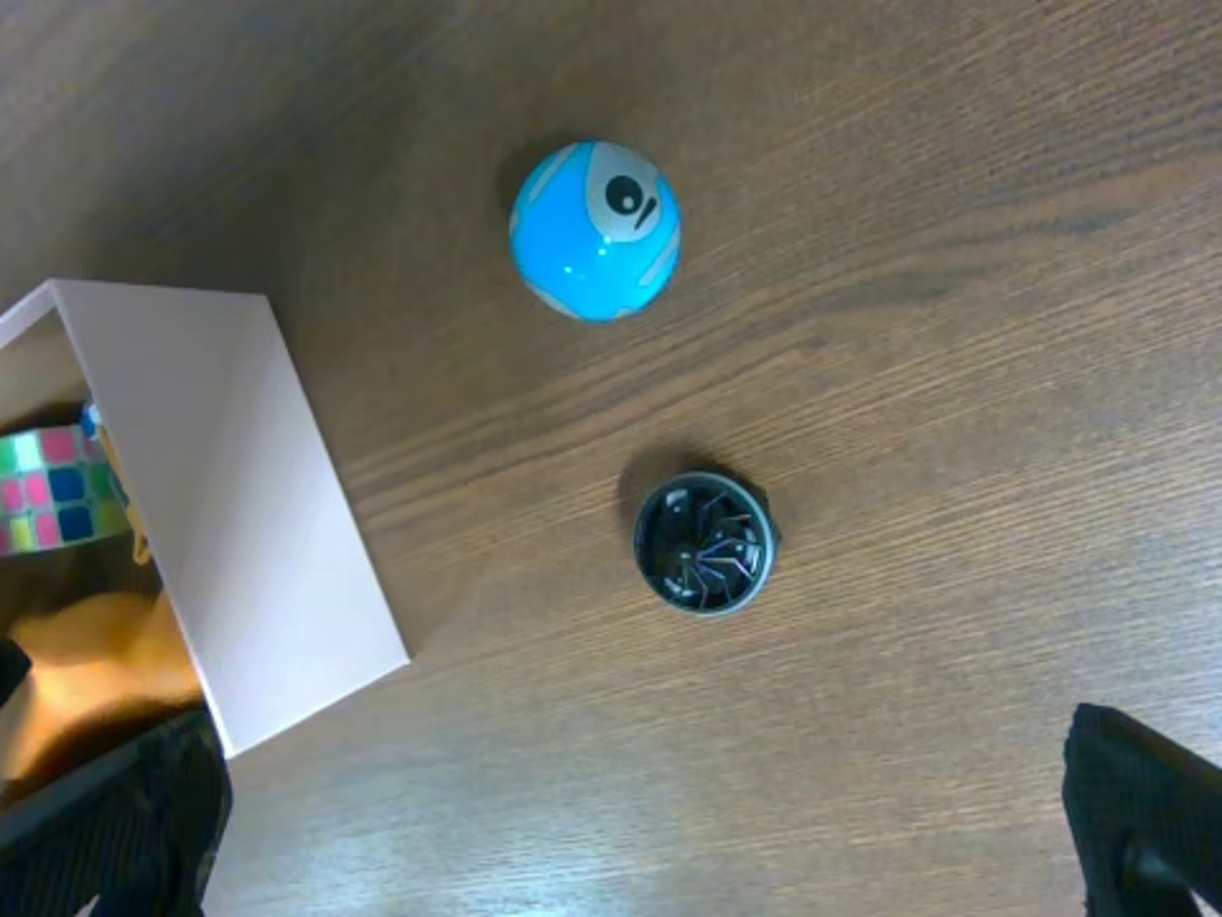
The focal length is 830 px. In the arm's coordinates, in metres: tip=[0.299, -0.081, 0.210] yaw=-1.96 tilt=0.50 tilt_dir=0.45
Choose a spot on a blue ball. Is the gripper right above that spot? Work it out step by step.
Blue ball: pixel (594, 227)
Going straight down, the gripper lands at: (855, 494)
Error right in the picture ≈ -0.079 m
Error up in the picture ≈ 0.089 m
Picture right, in the arm's axes = (cos(yaw), sin(yaw)) = (cos(-1.96), sin(-1.96)) = (-0.379, -0.925)
Picture up, in the arm's axes = (-sin(yaw), cos(yaw)) = (0.925, -0.379)
Move = error right × picture right + error up × picture up = -0.079 × (-0.379, -0.925) + 0.089 × (0.925, -0.379) = (0.112, 0.039) m
New position = tip + move = (0.299, -0.081) + (0.112, 0.039) = (0.411, -0.042) m
Distance to move = √(0.112² + 0.039²) = 0.119 m
Lined up (within 0.02 m)? 0.119 ≥ 0.02, so no
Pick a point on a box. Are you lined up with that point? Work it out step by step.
Box: pixel (176, 357)
Going straight down, the gripper lands at: (855, 494)
Error right in the picture ≈ -0.262 m
Error up in the picture ≈ 0.047 m
Picture right, in the arm's axes = (cos(yaw), sin(yaw)) = (cos(-1.96), sin(-1.96)) = (-0.379, -0.925)
Picture up, in the arm's axes = (-sin(yaw), cos(yaw)) = (0.925, -0.379)
Move = error right × picture right + error up × picture up = -0.262 × (-0.379, -0.925) + 0.047 × (0.925, -0.379) = (0.143, 0.225) m
New position = tip + move = (0.299, -0.081) + (0.143, 0.225) = (0.442, 0.144) m
Distance to move = √(0.143² + 0.225²) = 0.267 m
Lined up (within 0.02 m)? 0.267 ≥ 0.02, so no
